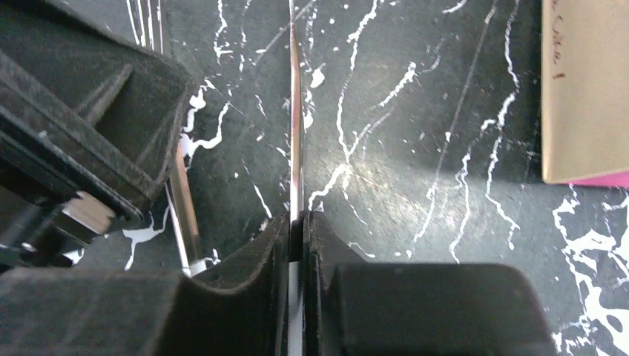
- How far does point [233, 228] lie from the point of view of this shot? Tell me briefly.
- Maybe 15.5 cm.
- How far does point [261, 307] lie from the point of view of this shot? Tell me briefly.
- Maybe 7.6 cm.
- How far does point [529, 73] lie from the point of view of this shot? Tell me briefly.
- Maybe 15.5 cm.
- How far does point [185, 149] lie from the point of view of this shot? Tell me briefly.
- Maybe 15.9 cm.
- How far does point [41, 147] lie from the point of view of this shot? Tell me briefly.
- Maybe 7.1 cm.
